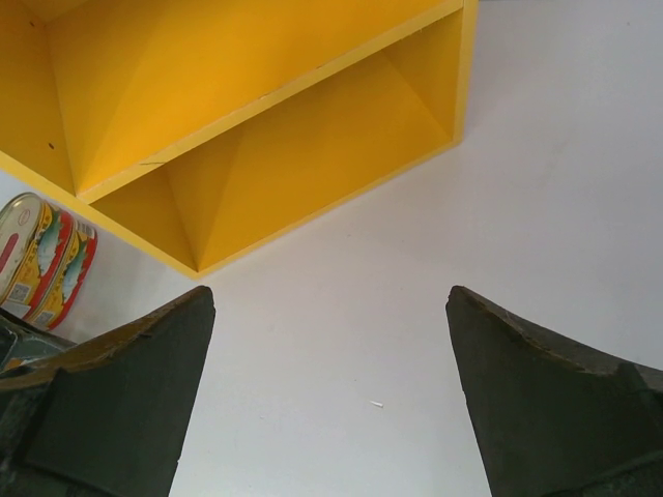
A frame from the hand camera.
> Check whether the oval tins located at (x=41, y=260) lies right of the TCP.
Nope
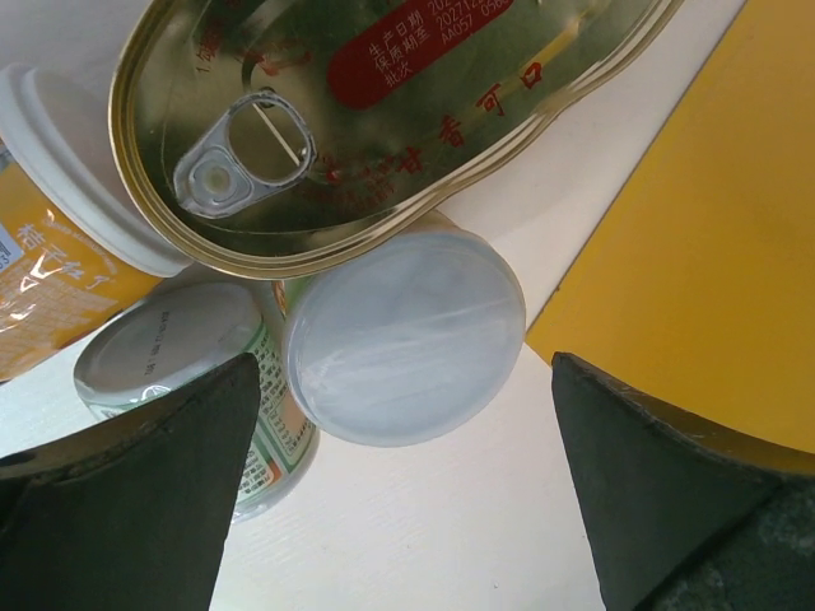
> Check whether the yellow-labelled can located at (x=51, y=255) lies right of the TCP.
Nope
